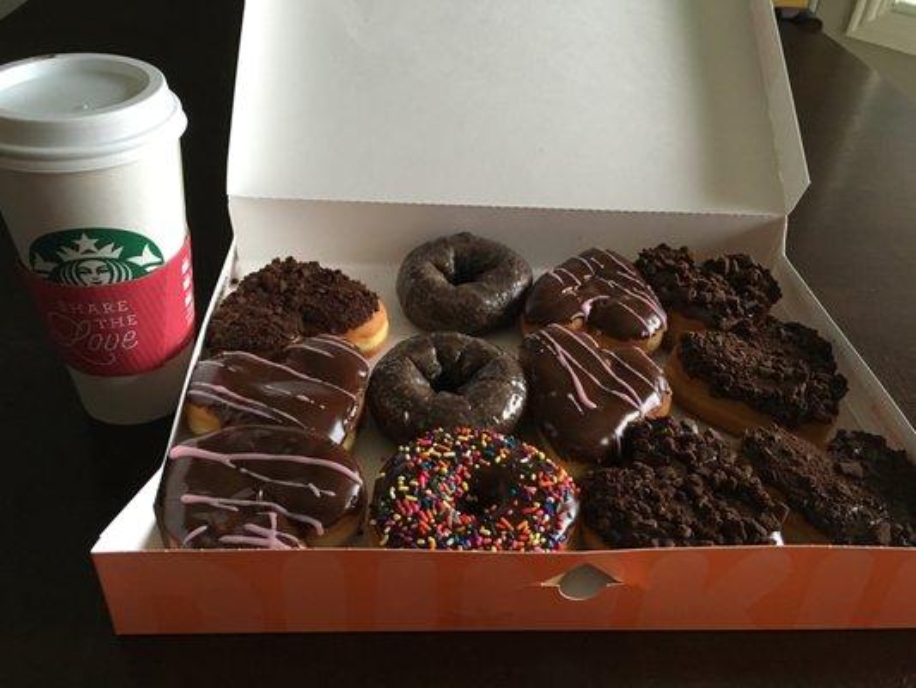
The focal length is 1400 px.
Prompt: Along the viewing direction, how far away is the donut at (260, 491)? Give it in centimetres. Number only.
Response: 60.1

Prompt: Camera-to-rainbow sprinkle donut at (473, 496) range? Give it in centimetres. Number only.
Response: 63.6

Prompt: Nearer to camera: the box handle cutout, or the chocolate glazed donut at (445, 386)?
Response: box handle cutout

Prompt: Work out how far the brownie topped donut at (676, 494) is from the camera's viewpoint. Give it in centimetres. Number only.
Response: 62.8

